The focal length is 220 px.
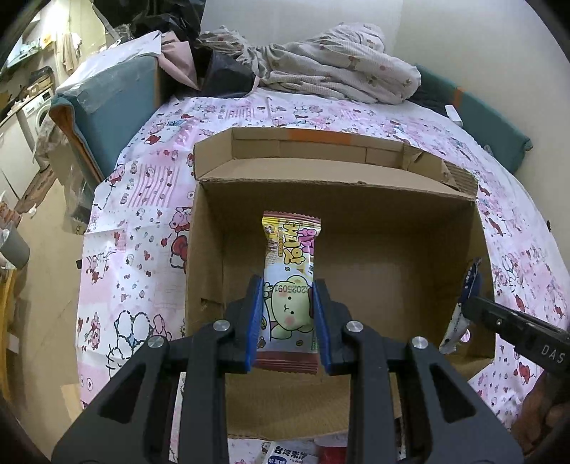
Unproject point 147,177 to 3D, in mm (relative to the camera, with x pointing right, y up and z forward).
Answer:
(-262, 96, 347)

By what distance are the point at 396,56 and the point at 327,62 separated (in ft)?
3.33

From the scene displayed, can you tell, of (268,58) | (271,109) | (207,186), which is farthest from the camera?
(268,58)

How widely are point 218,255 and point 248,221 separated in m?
0.04

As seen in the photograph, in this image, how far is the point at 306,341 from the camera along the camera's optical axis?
0.341ft

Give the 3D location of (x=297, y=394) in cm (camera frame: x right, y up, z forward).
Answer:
(1.2, -17.1, 18.0)

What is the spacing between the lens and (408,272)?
245 millimetres

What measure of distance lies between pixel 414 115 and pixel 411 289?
0.89 m

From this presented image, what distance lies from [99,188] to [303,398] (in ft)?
1.54

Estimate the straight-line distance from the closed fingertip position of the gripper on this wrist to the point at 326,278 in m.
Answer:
0.11

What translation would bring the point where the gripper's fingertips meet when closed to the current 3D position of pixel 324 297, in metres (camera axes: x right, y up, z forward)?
(0.018, 0.002, -0.031)

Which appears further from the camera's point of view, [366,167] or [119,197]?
[119,197]

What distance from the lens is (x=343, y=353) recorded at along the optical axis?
2.63 inches

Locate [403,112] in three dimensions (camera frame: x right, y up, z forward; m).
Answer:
(0.514, 0.510, 0.766)

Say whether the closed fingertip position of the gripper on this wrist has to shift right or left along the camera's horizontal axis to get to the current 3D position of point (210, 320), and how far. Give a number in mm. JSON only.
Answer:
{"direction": "left", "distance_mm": 62}

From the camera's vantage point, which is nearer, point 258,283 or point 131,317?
point 258,283

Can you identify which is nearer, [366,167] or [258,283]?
[258,283]

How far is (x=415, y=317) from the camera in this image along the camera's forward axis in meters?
0.22

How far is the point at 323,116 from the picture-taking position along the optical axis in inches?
22.54

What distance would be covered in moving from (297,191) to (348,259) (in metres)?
0.12

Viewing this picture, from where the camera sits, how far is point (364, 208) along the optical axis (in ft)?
0.65

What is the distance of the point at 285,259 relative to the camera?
12.1 cm

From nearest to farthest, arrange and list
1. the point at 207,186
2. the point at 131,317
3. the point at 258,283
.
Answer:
the point at 258,283 → the point at 207,186 → the point at 131,317

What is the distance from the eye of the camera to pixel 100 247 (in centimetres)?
25.8

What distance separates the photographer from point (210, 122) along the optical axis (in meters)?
0.48

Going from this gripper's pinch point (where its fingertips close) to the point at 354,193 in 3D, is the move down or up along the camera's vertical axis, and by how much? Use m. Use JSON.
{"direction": "up", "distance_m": 0.064}

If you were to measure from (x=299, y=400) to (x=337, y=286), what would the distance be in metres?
0.13
